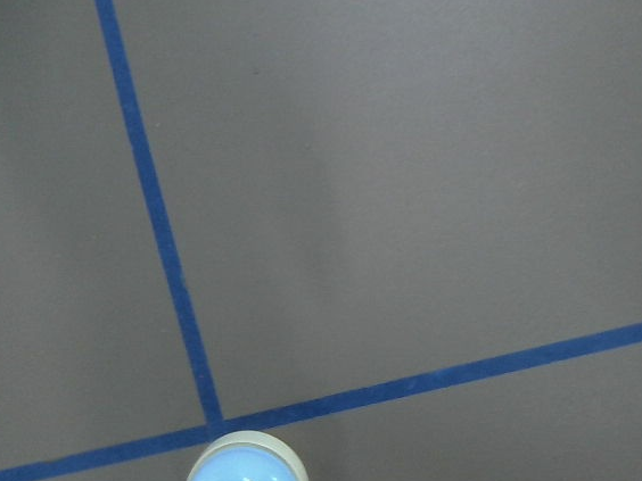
How far into the scene is point (52, 419), counting from the camera? A rough figure will do. Don't use digits.
Twenty-nine centimetres.

depth of point (439, 5)
A rough figure will do. Don't use digits.
Twenty-seven centimetres.

Please compute the straight-line distance between point (439, 5) and point (178, 150). A rough figure will do. Don't use digits.
Sixteen centimetres.

